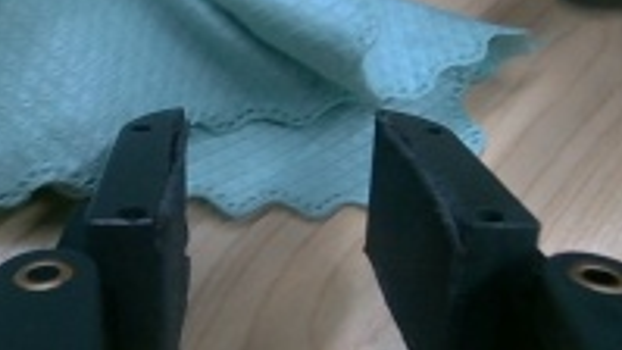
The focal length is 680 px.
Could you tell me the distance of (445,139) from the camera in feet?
0.291

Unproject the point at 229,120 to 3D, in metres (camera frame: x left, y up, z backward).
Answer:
(0.013, 0.009, -0.106)

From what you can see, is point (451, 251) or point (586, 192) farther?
point (586, 192)

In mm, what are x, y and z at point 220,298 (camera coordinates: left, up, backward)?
(15, -20, -111)

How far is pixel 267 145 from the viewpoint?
111 mm

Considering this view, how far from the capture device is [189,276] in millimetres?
107

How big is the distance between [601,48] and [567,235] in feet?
0.159

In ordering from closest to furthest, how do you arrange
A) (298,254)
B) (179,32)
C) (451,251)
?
(451,251) < (179,32) < (298,254)

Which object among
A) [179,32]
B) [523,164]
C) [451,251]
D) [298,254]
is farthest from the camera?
[523,164]

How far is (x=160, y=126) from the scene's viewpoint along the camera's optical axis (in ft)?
0.283

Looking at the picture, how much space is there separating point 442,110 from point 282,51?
38 mm

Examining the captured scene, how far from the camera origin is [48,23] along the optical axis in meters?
0.099

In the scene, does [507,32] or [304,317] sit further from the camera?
[507,32]

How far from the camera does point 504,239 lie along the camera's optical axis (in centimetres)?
7.2

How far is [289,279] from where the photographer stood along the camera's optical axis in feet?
0.379

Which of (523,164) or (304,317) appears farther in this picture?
(523,164)

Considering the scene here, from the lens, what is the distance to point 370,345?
115 mm

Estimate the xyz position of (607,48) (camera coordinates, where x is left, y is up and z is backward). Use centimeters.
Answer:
(-6.4, 2.8, -15.8)

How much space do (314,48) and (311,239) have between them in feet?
0.120

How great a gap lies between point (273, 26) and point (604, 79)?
88 millimetres

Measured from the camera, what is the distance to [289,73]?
0.343 ft

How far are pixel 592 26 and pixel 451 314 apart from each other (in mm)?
108
